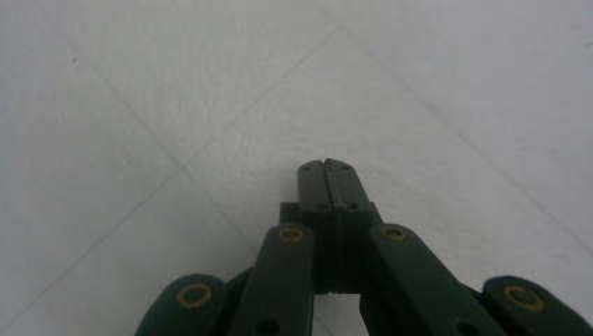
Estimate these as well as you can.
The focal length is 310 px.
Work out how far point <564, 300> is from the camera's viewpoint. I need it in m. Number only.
0.113
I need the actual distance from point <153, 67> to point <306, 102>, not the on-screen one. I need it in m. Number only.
0.069
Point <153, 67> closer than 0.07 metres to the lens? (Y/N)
N
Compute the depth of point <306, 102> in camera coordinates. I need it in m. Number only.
0.127
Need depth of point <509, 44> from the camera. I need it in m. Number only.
0.130
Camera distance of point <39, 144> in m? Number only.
0.128
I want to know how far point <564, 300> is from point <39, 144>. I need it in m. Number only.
0.217
